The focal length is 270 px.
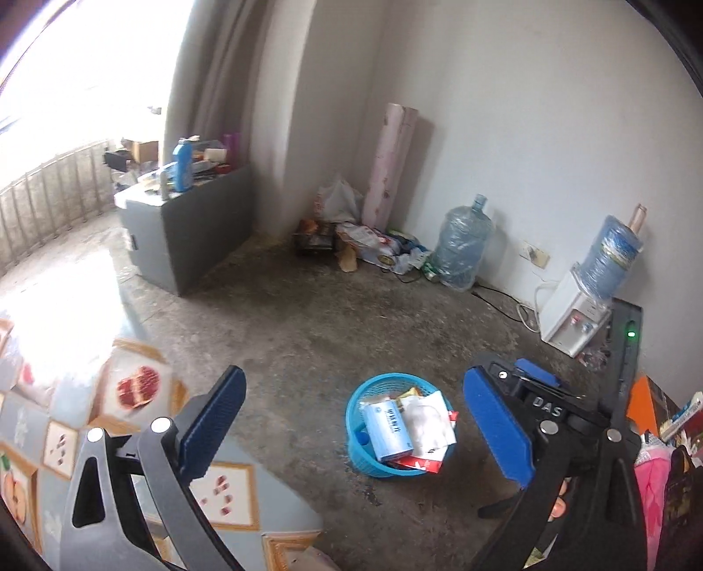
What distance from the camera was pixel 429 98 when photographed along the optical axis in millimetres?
1117

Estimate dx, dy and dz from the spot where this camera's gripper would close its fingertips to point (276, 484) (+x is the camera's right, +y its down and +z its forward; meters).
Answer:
(-0.067, 0.134, 0.062)

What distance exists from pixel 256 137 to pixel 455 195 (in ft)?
3.590

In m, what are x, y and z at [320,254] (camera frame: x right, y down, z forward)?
(-0.155, -0.207, 1.320)

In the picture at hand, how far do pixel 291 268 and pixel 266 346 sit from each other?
44.6 cm

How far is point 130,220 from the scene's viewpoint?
0.757 metres

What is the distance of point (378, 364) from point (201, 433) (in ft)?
2.809

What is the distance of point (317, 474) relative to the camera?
58.1cm

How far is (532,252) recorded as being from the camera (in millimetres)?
1218

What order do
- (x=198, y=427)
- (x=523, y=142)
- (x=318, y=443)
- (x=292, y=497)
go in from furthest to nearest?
(x=523, y=142) > (x=318, y=443) > (x=292, y=497) > (x=198, y=427)

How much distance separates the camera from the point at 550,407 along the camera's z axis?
5.09 inches

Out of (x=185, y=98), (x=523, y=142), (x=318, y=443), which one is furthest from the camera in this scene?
(x=523, y=142)

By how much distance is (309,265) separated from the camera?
1.243 m

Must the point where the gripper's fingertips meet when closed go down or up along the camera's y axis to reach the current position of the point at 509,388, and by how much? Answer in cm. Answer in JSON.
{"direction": "down", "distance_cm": 2.8}

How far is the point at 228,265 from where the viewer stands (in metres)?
1.126

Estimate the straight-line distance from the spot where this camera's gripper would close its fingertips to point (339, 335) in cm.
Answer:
83.5

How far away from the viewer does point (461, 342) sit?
104.3 centimetres

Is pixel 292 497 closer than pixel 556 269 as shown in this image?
Yes

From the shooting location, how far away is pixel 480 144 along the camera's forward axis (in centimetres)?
112.7

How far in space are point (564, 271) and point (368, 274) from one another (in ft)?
3.676

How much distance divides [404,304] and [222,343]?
0.757m

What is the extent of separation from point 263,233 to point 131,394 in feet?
4.195

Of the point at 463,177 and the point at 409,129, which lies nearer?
the point at 409,129

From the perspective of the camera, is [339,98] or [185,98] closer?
[185,98]

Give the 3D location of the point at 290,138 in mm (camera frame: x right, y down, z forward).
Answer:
(-276, -708, 1041)

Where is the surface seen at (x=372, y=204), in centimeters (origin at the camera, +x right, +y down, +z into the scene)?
(11.2, -50.1, 141.3)

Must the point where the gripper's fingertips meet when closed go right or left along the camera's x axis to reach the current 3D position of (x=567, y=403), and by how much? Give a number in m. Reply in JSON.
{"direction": "right", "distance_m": 0.138}
